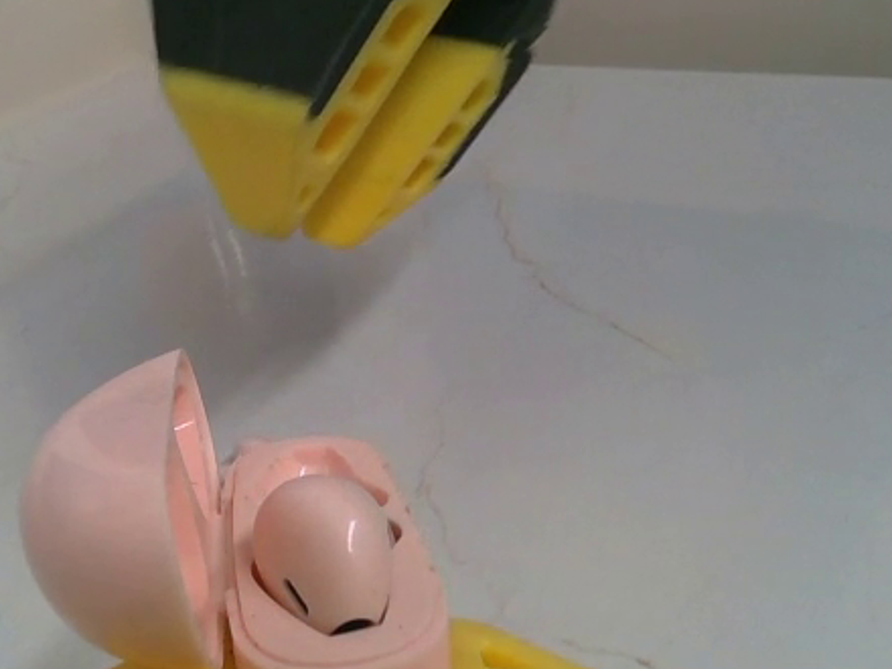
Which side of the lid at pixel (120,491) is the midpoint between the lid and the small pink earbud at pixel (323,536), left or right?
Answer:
right
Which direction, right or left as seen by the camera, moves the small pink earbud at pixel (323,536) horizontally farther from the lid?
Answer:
right
